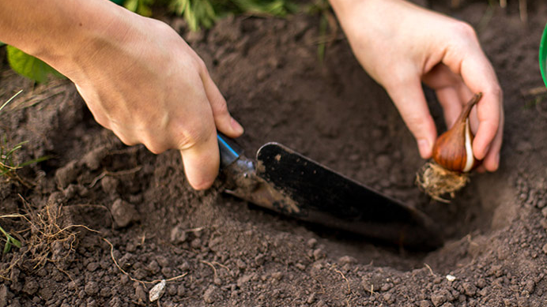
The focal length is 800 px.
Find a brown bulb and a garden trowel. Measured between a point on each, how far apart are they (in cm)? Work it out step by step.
Brown bulb: pixel (458, 143), depth ~ 60.0 cm
Garden trowel: pixel (322, 196), depth ~ 61.0 cm
Offset across the image ~ 11.1 cm
Depth offset = 61.0 - 60.0 = 1.0 cm
Distance = sqrt(offset across the image**2 + depth offset**2) = sqrt(11.1**2 + 1.0**2) = 11.1 cm
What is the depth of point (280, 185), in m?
0.596
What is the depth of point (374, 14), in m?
0.620
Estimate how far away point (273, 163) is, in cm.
58.8
